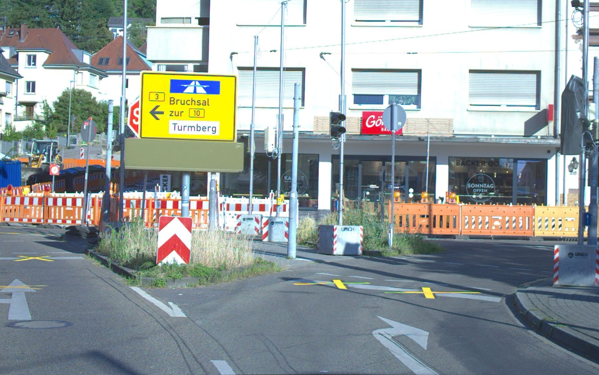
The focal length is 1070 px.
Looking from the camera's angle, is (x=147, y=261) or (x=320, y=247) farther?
(x=320, y=247)

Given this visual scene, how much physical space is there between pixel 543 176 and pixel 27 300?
29831 millimetres

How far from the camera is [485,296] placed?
15.7 m

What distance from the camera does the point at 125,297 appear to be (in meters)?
14.4

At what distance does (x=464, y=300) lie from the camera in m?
15.1

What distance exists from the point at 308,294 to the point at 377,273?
153 inches

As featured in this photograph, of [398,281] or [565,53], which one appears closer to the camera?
[398,281]

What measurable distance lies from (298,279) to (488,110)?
22020 millimetres

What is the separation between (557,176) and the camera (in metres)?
37.7

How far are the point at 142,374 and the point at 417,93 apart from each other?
101 ft

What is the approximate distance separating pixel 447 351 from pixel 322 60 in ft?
95.6

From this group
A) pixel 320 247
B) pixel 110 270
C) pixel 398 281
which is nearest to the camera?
pixel 398 281

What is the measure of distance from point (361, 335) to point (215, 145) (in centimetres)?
824

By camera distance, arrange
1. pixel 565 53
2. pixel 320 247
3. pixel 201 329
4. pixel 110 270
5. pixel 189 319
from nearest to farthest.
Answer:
pixel 201 329
pixel 189 319
pixel 110 270
pixel 320 247
pixel 565 53

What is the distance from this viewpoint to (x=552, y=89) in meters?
37.8

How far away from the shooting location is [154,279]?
15965mm

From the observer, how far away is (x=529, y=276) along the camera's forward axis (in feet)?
63.9

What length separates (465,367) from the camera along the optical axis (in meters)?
9.65

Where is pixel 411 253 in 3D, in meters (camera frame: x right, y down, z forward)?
(2.47, 1.51, 23.26)

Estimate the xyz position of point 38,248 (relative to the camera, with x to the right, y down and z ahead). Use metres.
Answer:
(-5.76, 1.44, 23.78)

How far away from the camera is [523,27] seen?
3811 centimetres

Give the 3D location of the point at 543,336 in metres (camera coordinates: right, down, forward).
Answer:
(2.68, 1.65, 11.62)

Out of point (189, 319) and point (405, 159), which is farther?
point (405, 159)
